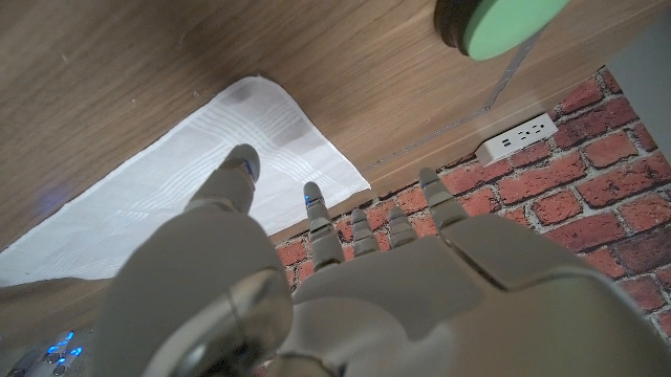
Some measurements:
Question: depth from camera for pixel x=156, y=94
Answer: around 140 mm

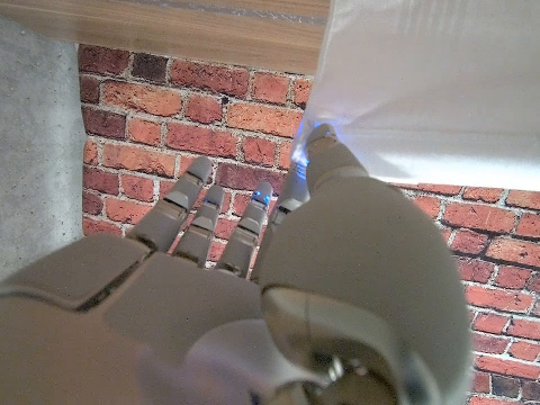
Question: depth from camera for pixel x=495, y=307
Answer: around 757 mm

